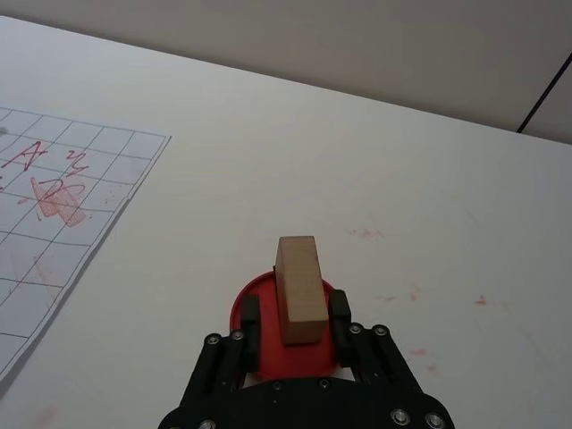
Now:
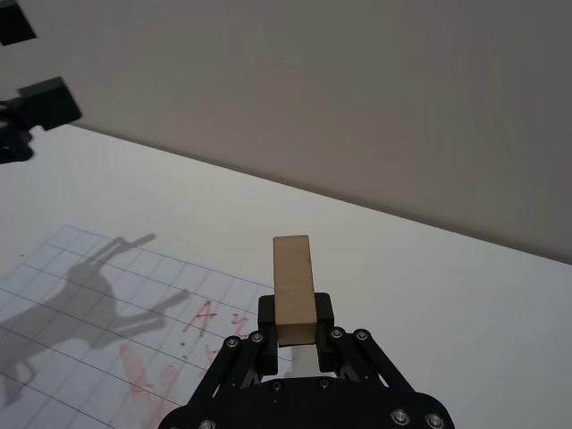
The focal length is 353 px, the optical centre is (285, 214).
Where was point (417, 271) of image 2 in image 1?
[271, 113]
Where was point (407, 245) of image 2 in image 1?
[263, 94]
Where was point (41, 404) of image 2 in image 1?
out of view
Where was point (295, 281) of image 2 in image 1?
moved
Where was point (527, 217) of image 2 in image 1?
[369, 61]
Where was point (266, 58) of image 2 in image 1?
out of view
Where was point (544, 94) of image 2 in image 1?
out of view
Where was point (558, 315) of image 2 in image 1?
[392, 142]
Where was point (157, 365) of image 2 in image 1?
out of view
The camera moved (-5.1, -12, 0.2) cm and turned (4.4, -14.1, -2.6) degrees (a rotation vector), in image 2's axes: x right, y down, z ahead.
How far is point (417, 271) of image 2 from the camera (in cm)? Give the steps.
Same point in image 1: (271, 113)
Lens distortion: small
With the camera's turn undone = (271, 113) rotated by (-4.4, 14.1, 2.6) degrees = (362, 141)
Parallax in y = 141 - 271 = -130 px
Pixels from centre = 141 - 214 = -73 px
Depth = (focal length · move down - pixels from centre · move ahead) / parallax = (353 · (-12) - (-73) · 0.2) / (-130) = (-4236 - (-14.6)) / (-130) = -4221.4 / (-130) = 32.5 cm
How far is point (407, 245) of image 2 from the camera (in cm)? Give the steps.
Same point in image 1: (263, 94)
Lens distortion: small
With the camera's turn undone = (263, 94) rotated by (-4.4, 14.1, 2.6) degrees = (355, 123)
Parallax in y = 123 - 245 = -122 px
Pixels from centre = 123 - 214 = -91 px
Depth = (focal length · move down - pixels from centre · move ahead) / parallax = (353 · (-12) - (-91) · 0.2) / (-122) = (-4236 - (-18.2)) / (-122) = -4217.8 / (-122) = 34.6 cm
